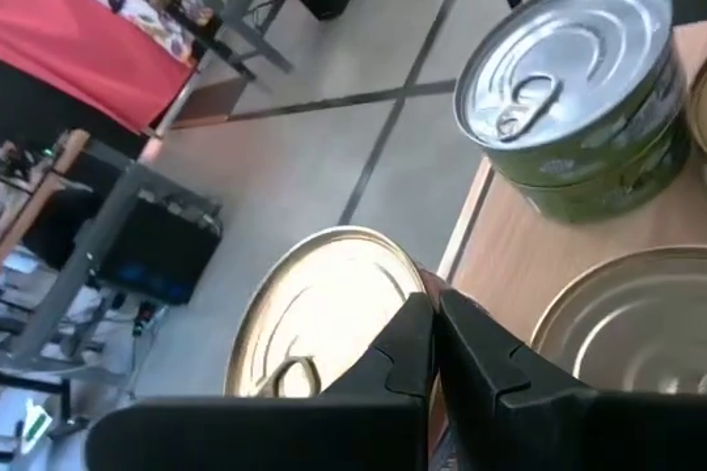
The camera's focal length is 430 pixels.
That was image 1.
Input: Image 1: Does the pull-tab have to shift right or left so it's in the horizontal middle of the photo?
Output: Left.
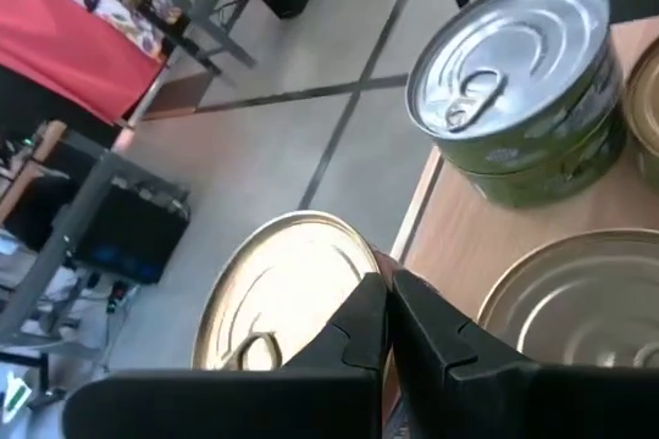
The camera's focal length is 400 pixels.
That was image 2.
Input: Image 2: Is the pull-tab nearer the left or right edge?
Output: Right.
